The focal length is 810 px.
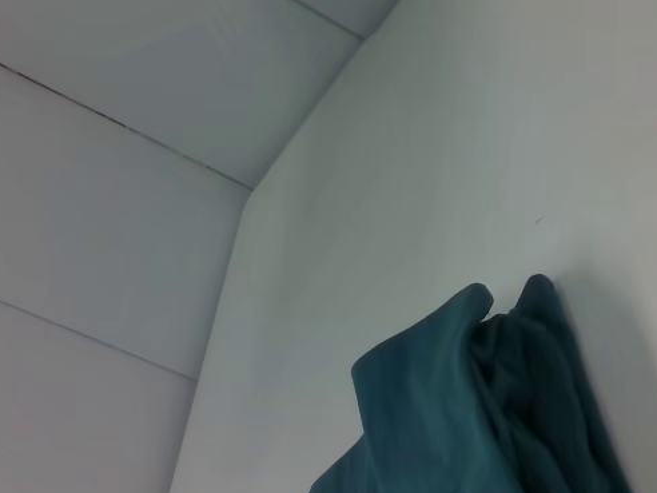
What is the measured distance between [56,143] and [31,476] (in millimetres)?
507

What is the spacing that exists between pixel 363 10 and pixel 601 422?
818mm

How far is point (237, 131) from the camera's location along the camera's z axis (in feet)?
4.222

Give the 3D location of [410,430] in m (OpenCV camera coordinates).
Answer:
(0.044, 0.100, 0.443)

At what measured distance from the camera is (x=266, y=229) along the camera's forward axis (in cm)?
118.2

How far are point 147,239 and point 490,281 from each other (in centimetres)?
78.5

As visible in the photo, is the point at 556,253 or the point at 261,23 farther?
the point at 261,23

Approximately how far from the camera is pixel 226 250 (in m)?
1.288

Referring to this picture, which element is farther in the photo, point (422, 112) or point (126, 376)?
point (126, 376)

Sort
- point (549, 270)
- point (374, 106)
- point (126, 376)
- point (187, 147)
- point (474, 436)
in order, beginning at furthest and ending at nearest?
point (187, 147), point (126, 376), point (374, 106), point (549, 270), point (474, 436)

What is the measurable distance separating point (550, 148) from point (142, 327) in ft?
2.481

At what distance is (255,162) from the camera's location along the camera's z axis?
1.330 meters

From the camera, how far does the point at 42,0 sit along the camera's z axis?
1.158m

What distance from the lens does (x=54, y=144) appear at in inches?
48.56

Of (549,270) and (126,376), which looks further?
(126,376)

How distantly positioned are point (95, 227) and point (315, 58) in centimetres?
41.1

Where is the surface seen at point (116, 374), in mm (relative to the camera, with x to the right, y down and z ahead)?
(-289, 175, 1103)

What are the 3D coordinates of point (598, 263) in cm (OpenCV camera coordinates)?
(14.7, 0.9, 44.9)

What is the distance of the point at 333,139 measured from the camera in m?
1.063

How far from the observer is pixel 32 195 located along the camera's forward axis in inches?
46.23

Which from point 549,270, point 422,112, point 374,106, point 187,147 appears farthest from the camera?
point 187,147

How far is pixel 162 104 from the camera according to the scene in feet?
4.154

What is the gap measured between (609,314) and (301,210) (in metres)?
0.661
